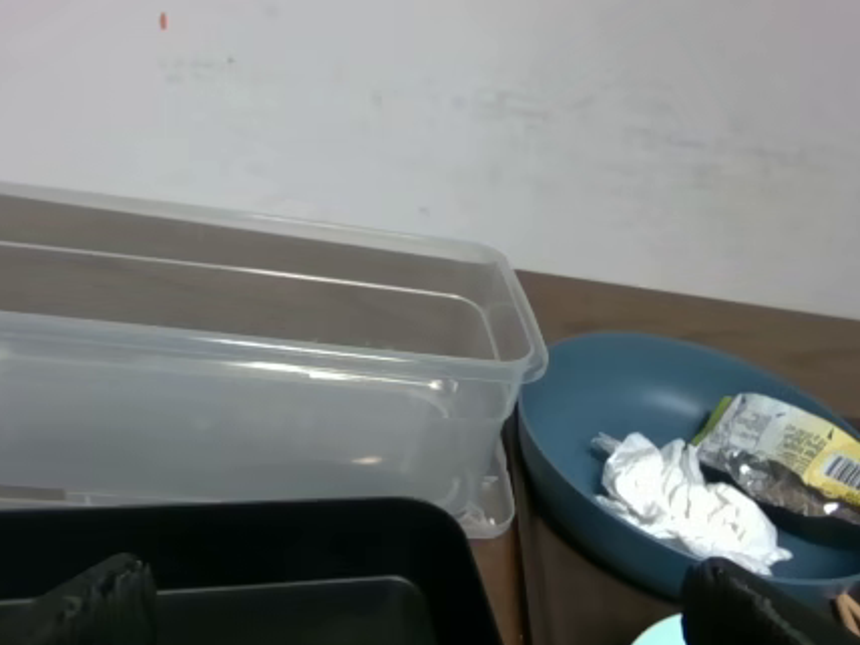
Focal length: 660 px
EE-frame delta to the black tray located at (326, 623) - 3.8 cm left, 14.3 cm down and 12.3 cm forward
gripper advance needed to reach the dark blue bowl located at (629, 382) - 29.6 cm
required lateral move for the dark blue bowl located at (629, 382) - right
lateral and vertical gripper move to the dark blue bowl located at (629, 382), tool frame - 13.4 cm right and 12.2 cm down
